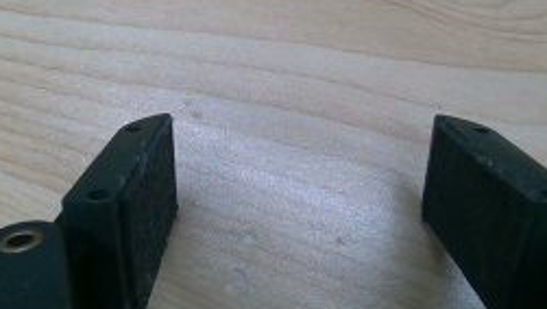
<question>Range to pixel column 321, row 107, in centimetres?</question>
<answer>11.9 centimeters, roughly.</answer>
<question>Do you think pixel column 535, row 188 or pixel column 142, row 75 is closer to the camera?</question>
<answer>The closer one is pixel column 535, row 188.</answer>
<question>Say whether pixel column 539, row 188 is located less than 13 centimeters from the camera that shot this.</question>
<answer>Yes</answer>
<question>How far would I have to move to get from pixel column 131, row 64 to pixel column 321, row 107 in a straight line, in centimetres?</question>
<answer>5.1 centimeters or so.</answer>
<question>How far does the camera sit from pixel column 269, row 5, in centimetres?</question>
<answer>I'd say 13.4 centimeters.</answer>
